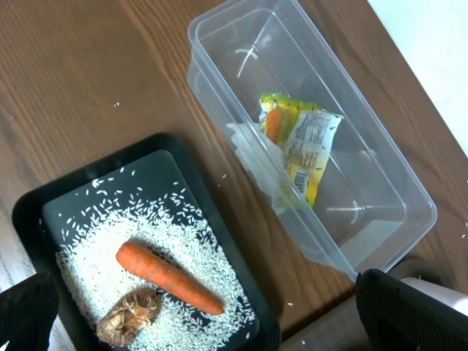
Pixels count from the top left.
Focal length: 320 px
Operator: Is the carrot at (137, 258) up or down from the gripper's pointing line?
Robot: In the gripper's own frame, the vertical direction toward the carrot at (137, 258) is down.
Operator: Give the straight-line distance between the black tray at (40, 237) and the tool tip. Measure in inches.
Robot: Around 11.9 in to the black tray at (40, 237).
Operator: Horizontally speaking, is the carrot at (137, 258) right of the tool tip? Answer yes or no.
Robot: No
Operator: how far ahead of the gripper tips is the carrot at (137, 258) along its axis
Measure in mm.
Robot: Roughly 189 mm ahead of the tips.
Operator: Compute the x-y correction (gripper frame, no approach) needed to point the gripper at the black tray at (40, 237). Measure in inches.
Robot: The gripper should go 7.0 in left and 5.3 in down.
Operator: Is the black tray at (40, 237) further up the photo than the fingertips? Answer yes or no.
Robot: Yes.
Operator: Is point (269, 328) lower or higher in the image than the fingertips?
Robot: In the image, point (269, 328) appears lower than the fingertips.
